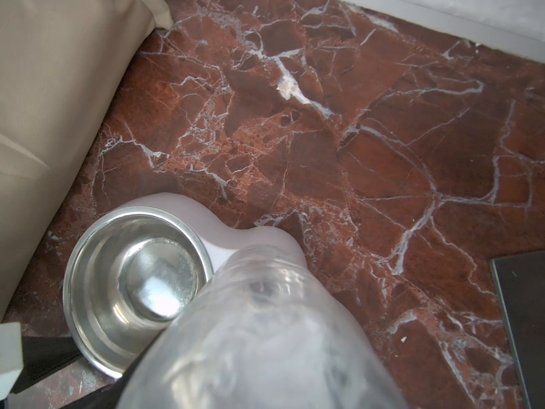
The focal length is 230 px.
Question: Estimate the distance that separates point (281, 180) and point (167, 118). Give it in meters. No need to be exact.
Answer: 0.14 m.

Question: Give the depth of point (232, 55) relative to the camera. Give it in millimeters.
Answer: 249 mm.

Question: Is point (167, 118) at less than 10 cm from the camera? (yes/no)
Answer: No.

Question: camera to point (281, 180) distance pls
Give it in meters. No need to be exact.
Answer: 0.24 m.

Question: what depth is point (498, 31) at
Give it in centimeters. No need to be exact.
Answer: 25 cm.

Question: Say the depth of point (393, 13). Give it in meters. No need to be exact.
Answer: 0.25 m.

